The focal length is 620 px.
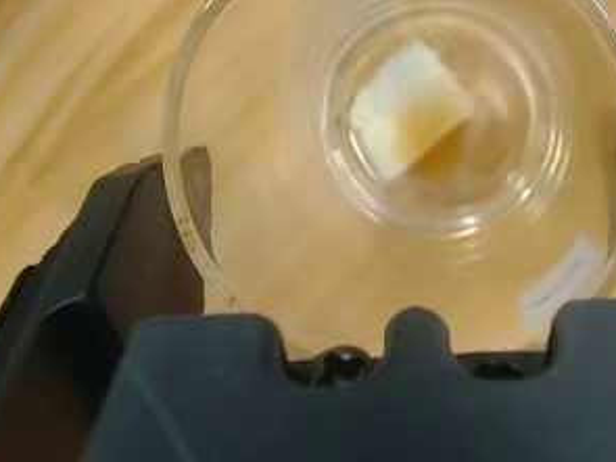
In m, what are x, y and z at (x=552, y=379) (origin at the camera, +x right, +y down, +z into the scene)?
(0.021, 0.013, 0.052)

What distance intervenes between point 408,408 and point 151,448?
21mm

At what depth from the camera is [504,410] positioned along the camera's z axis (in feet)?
0.168

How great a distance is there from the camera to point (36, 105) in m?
0.205

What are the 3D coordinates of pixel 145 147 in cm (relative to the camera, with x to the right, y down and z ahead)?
(-4.8, -2.6, 19.7)

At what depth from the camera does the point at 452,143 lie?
148 mm

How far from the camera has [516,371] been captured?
56 mm

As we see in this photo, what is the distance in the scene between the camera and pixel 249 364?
5.9cm

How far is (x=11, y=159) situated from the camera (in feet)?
0.698

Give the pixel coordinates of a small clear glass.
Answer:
(408,99)

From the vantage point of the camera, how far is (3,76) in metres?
0.206

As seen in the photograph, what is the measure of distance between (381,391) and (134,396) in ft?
0.069

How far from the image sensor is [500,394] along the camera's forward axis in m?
0.052
